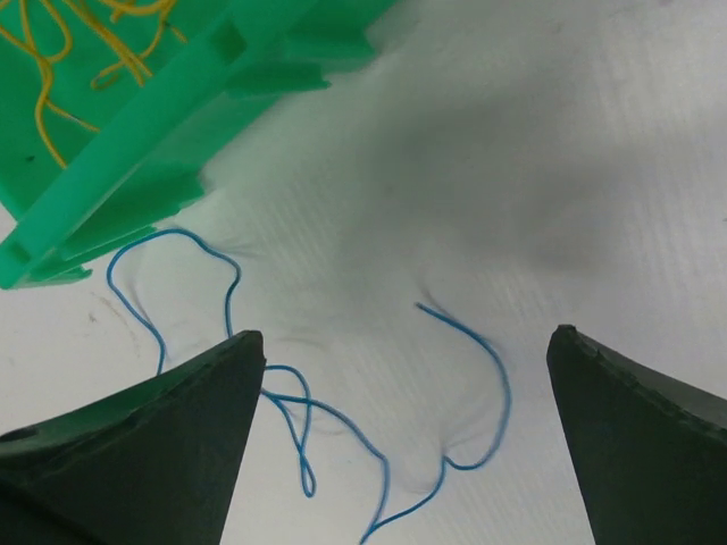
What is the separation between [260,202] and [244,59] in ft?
0.343

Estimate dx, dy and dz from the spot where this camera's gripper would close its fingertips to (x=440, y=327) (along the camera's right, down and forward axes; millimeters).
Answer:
(18, 3, 49)

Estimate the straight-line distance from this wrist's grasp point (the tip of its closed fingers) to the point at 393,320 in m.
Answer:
0.055

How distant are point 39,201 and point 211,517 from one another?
91 mm

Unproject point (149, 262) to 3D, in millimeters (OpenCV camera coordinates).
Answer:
(-98, -4, 235)

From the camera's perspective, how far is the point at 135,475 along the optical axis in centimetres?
8.3

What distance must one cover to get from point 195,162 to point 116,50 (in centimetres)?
4.5

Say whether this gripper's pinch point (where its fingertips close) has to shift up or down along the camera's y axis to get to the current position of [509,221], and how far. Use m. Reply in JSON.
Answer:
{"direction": "up", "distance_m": 0.037}

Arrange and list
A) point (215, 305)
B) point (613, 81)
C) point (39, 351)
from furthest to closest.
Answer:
point (39, 351)
point (215, 305)
point (613, 81)

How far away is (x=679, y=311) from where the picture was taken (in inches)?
6.42

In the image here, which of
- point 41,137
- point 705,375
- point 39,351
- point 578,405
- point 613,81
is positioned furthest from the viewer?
point 39,351

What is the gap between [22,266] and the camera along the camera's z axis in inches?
5.69

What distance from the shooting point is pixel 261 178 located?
0.654 feet

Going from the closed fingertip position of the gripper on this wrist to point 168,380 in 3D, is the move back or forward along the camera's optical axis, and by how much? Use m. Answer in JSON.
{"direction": "back", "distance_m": 0.045}

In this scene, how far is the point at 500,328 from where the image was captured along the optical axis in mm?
189

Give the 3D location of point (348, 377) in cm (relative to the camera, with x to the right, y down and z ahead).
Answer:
(-0.6, 4.7, 22.3)

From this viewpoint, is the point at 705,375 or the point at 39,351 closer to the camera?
the point at 705,375

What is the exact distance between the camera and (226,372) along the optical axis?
12.1 centimetres

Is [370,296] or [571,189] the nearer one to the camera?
[571,189]

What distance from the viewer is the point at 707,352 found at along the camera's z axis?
165 mm

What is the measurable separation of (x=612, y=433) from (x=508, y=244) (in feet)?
0.294

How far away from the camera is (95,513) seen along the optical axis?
73 mm

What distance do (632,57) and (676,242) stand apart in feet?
0.203

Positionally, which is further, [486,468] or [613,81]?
[486,468]

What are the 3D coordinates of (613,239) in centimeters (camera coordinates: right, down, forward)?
(8.7, -1.2, 16.2)

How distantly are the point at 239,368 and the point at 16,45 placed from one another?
0.164m

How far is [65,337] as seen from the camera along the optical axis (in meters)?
0.275
